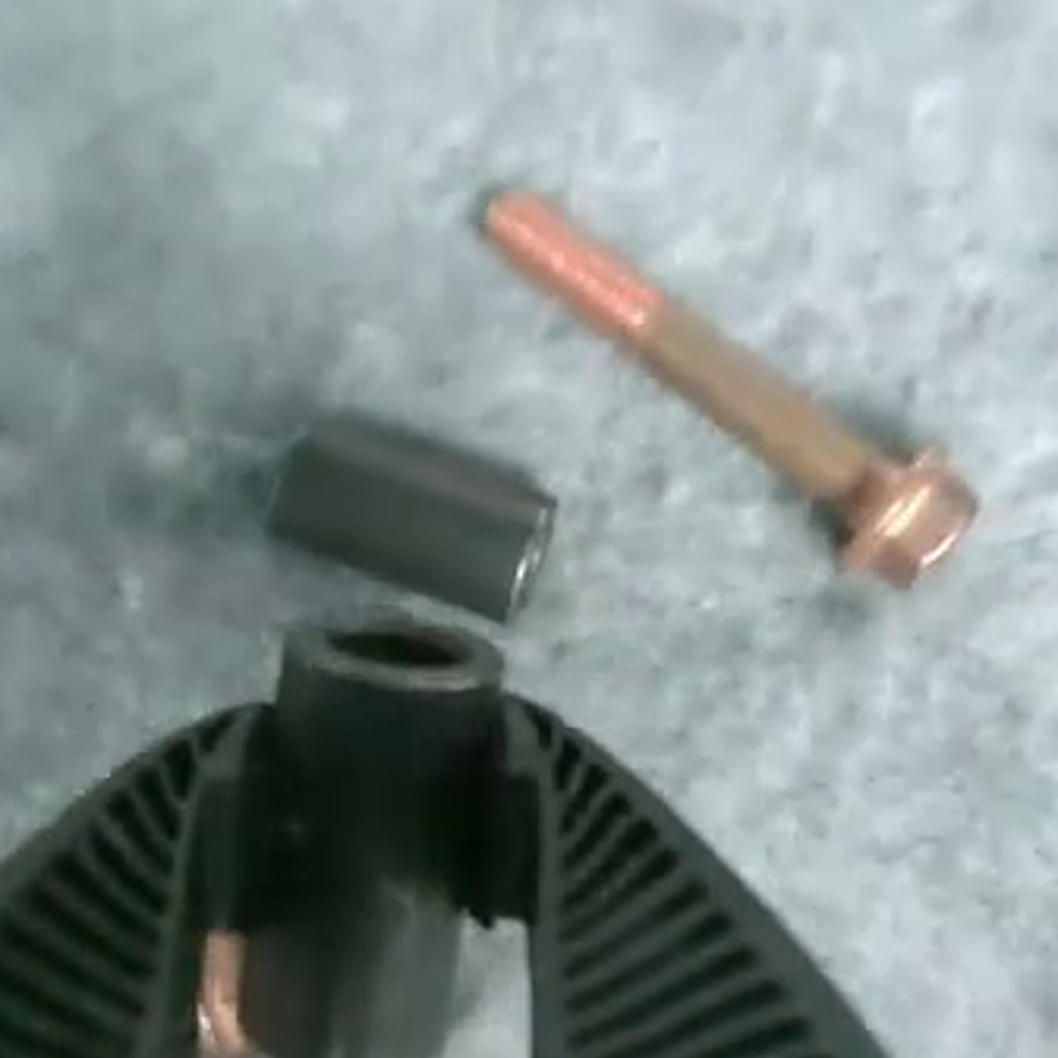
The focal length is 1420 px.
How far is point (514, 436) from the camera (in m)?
0.19
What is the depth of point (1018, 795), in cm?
17.5
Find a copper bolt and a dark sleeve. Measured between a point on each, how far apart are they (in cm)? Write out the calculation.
Copper bolt: at (710, 382), depth ≈ 18.2 cm
Dark sleeve: at (373, 820), depth ≈ 11.3 cm
Difference across the image ≈ 5.6 cm
Depth difference = 18.2 - 11.3 = 6.9 cm
Distance = √(difference across the image² + depth difference²) = √(5.6² + 6.9²) = 8.9 cm
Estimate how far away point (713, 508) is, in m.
0.19
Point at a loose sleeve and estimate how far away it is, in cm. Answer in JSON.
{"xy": [414, 517], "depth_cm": 17.5}
